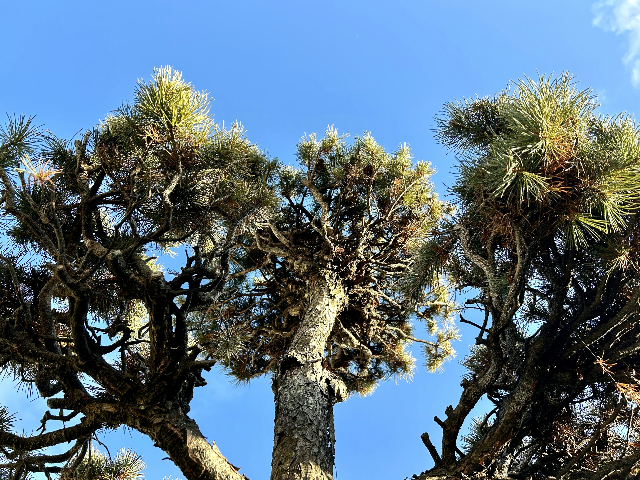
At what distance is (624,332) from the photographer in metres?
3.07

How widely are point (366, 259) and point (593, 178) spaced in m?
2.42

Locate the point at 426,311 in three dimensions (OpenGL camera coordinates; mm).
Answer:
(1394, -933, -5977)

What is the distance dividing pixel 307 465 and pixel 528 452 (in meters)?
1.75

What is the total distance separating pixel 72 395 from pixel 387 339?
144 inches

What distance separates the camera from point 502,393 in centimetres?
421

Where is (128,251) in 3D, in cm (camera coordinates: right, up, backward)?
(-125, -8, -297)

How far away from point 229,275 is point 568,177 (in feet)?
9.58

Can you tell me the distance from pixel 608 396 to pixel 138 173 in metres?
3.88

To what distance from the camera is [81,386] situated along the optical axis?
9.48 ft

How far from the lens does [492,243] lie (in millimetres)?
3506

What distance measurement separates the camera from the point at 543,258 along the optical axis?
3.60 meters

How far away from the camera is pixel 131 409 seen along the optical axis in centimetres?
264

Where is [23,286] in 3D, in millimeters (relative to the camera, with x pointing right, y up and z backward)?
(-2411, -378, -3705)

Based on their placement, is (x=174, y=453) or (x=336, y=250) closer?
(x=174, y=453)

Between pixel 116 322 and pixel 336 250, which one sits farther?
pixel 336 250

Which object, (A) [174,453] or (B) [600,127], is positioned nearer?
(A) [174,453]

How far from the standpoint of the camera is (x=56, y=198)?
131 inches

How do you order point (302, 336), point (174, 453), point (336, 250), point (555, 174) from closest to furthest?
point (174, 453), point (555, 174), point (302, 336), point (336, 250)

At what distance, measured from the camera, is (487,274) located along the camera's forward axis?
3.29 meters

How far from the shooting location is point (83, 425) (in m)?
2.74

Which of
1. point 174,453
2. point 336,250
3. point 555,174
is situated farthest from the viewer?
point 336,250

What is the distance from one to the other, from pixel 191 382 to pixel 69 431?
0.74m
